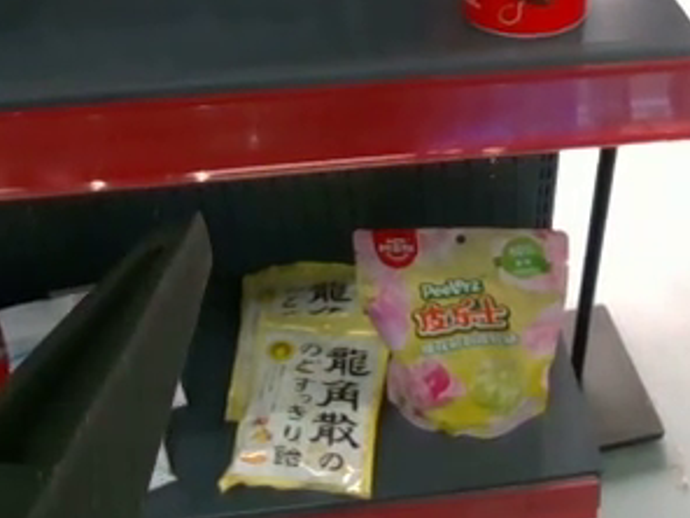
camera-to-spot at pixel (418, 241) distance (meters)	0.615
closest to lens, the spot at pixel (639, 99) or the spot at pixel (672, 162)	spot at pixel (639, 99)
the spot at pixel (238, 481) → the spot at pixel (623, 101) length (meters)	0.472
